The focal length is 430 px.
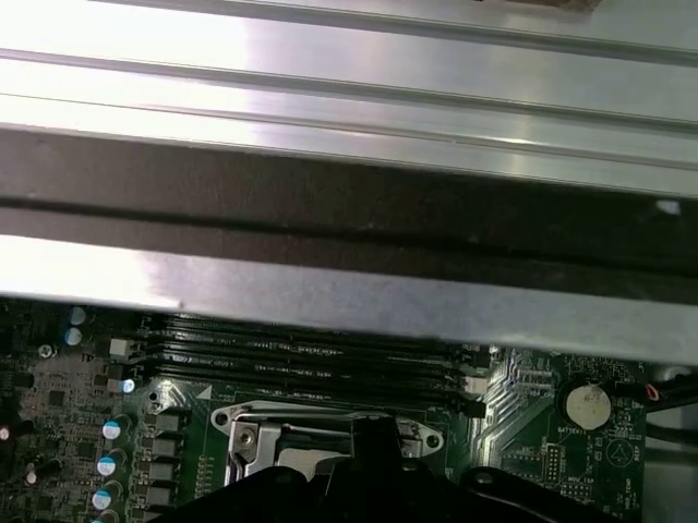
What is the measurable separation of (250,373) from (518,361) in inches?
4.75

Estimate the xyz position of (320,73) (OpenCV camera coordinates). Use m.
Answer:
(-0.014, -0.102, 0.228)

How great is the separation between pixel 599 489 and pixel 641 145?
175mm

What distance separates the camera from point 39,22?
0.228 metres

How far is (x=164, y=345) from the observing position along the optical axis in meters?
0.191

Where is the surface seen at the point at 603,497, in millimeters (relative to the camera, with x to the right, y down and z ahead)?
(115, 103, 191)

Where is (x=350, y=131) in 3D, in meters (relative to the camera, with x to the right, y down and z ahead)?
(0.002, -0.071, 0.228)

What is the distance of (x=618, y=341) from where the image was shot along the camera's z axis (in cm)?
4.7

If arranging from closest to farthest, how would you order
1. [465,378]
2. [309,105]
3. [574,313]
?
[574,313], [465,378], [309,105]

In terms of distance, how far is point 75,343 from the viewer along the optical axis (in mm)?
186

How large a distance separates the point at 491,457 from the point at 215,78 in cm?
23.0

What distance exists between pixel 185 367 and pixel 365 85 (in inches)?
6.57

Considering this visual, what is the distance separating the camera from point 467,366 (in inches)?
7.33

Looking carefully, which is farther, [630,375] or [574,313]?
[630,375]

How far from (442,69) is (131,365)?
210mm

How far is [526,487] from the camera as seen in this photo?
105mm

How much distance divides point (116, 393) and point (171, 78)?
16.1cm

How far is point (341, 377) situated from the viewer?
0.192m

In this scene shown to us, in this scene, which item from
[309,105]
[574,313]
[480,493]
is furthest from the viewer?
[309,105]

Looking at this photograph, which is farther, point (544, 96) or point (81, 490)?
point (544, 96)

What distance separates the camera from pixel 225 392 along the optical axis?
7.56 inches

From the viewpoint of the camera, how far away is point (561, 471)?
0.628 feet
